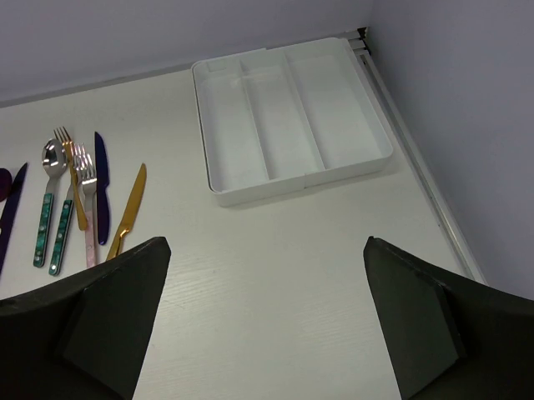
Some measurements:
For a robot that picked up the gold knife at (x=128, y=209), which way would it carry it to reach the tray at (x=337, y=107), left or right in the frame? right
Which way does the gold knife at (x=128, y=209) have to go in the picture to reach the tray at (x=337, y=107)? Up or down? up
